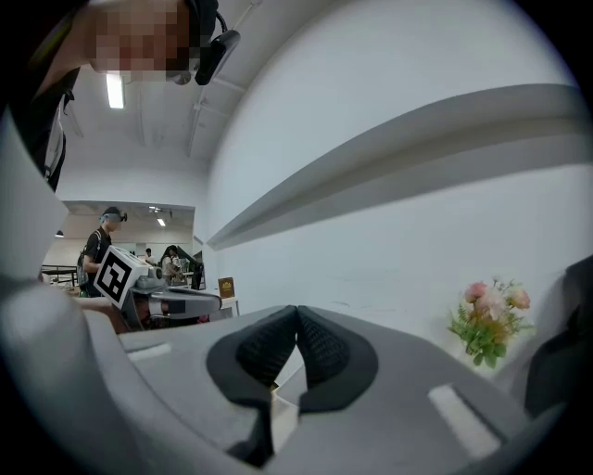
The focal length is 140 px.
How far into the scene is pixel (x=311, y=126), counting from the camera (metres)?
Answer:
0.44
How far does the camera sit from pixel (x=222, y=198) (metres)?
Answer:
1.30
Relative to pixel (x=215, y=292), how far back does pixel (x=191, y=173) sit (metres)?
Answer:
0.54
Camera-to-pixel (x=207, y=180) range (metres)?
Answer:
2.41
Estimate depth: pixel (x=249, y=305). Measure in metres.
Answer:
1.18
